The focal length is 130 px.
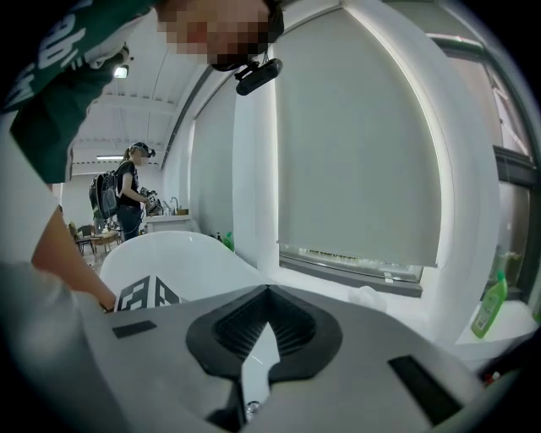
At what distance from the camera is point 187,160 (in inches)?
57.52

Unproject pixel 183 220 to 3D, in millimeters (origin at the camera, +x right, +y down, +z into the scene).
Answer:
(-849, 15, 1091)

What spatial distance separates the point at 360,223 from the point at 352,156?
0.907 feet

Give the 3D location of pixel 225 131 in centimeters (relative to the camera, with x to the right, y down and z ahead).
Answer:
(-40.8, -77.4, 97.2)

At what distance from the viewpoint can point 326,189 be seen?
0.527m

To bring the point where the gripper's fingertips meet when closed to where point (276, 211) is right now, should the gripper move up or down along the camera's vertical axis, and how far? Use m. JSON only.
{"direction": "up", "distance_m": 0.093}

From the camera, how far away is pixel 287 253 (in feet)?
2.672

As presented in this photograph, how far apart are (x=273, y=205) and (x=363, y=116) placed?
1.942 feet

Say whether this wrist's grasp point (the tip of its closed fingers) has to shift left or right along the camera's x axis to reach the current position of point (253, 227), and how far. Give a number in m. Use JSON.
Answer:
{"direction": "left", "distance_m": 0.073}

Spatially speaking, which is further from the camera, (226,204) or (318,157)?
(226,204)

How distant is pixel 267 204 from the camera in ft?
1.976

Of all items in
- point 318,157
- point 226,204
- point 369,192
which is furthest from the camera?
point 226,204

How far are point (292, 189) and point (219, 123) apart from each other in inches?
42.61

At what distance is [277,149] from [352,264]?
749mm

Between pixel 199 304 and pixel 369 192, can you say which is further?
pixel 369 192

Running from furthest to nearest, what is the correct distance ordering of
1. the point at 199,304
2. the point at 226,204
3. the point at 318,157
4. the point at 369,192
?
the point at 226,204 → the point at 318,157 → the point at 369,192 → the point at 199,304

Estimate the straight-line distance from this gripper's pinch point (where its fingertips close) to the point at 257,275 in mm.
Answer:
409

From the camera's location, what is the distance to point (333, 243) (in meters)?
0.508

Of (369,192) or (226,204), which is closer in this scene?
(369,192)

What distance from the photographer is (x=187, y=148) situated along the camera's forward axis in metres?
1.447

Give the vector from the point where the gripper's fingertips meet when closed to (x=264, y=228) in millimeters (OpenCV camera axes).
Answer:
(-26, -6, 487)

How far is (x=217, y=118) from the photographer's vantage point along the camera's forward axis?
1060 mm

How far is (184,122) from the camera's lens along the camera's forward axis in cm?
145.5

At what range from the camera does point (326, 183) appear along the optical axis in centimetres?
52.7

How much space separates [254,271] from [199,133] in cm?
173.2

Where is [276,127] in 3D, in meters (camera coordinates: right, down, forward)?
(0.033, -0.542, 0.664)

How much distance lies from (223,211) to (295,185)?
0.624 m
